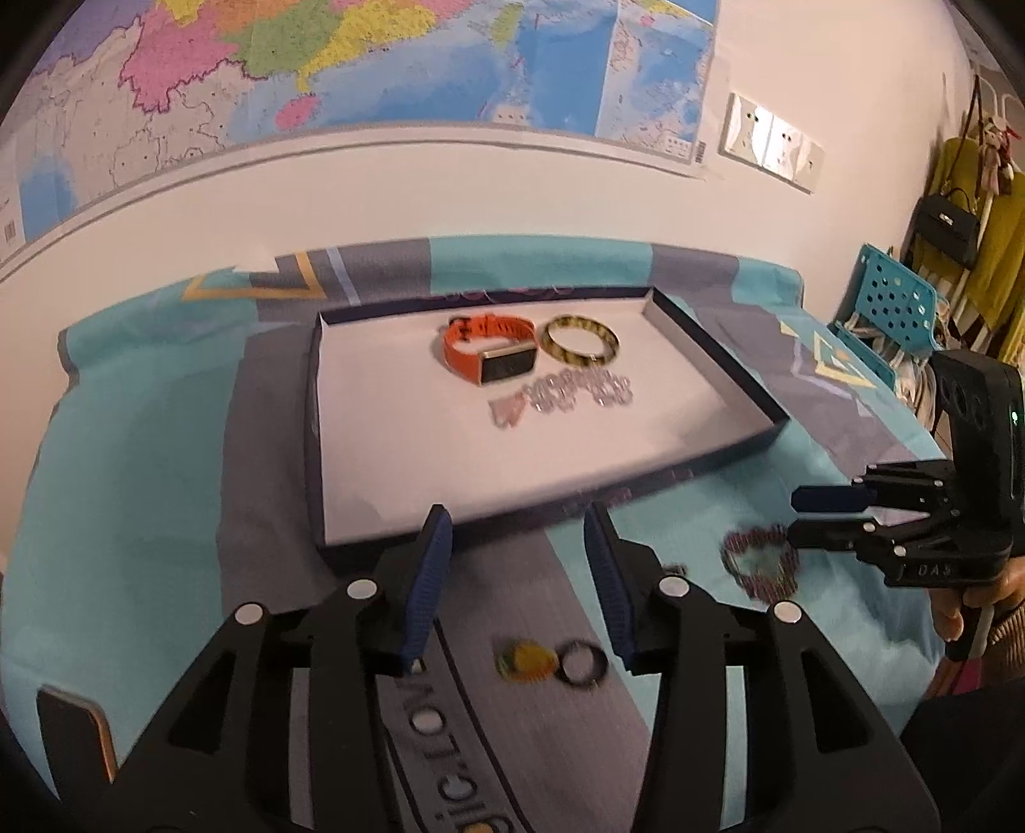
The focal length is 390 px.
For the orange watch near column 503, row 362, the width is 61mm.
